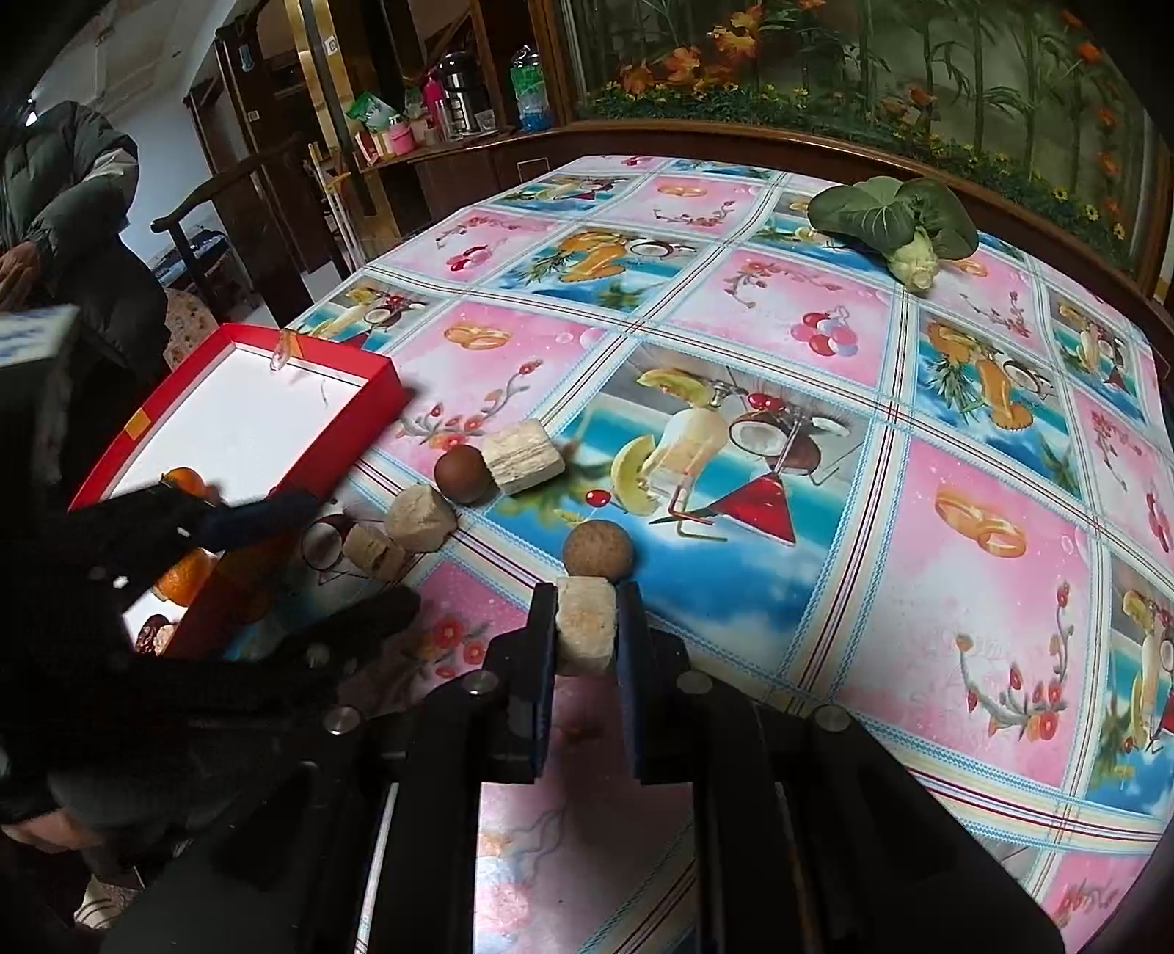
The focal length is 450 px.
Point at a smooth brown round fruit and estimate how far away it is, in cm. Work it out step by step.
Pixel: (596, 548)
Edges: (564, 544), (634, 555)
Size in the image = √((634 − 564)² + (555 − 544)²) = 71 px
Physical size ≈ 2.3 cm
Distance = focal length × physical size ÷ size in the image = 450 × 2.3 ÷ 71 = 14.6 cm
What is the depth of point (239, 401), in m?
0.26
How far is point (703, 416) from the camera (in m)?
0.19
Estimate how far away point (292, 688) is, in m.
0.09
